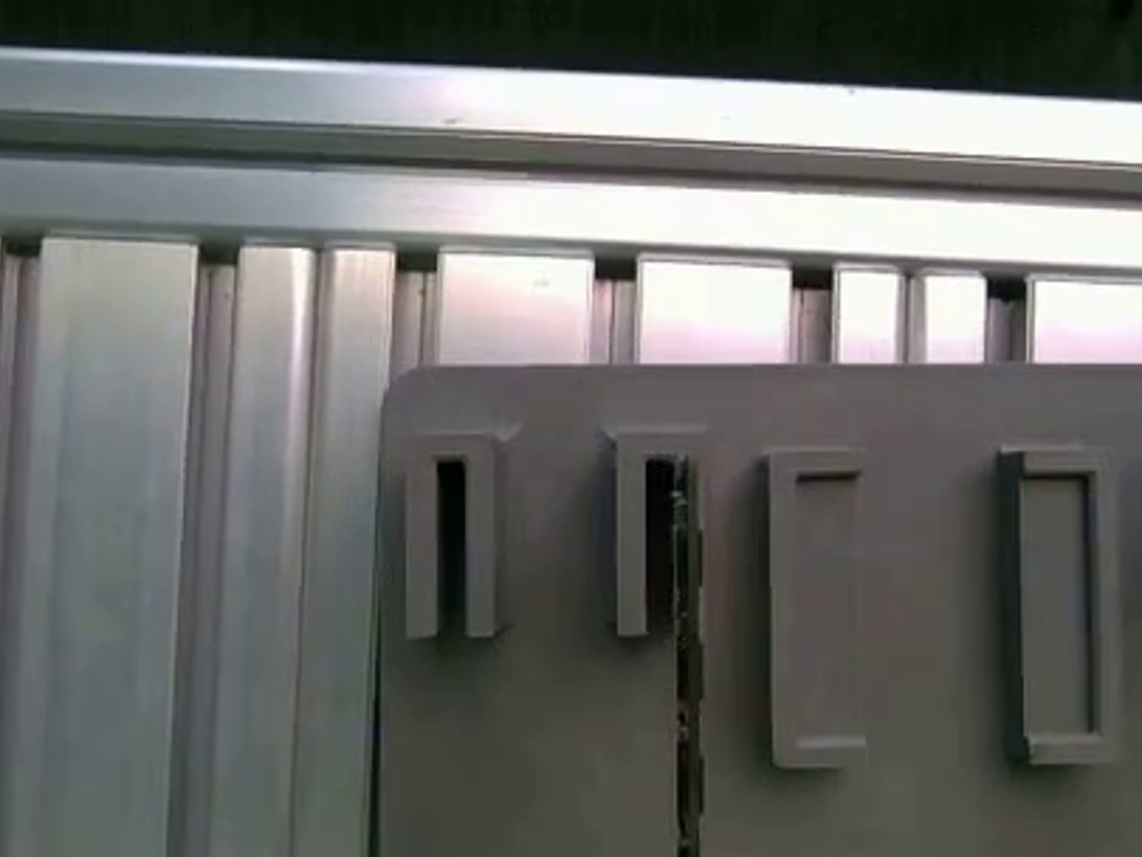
Which 3D move takes the narrow slotted holder block at pixel 1058,494 to the matching narrow block at pixel 816,534, stated as camera left/right, up/down and forward/back distances?
A. left by 5 centimetres / down by 1 centimetre / back by 0 centimetres
B. right by 5 centimetres / down by 1 centimetre / back by 0 centimetres
Answer:
A.
Do you think the matching narrow block at pixel 816,534 is too wide for the gripper fingers if they open to 3 centimetres?
A. No
B. Yes
Answer:
A.
Does the width of the narrow slotted holder block at pixel 1058,494 fall short of 1 centimetre?
A. Yes
B. No
Answer:
B.
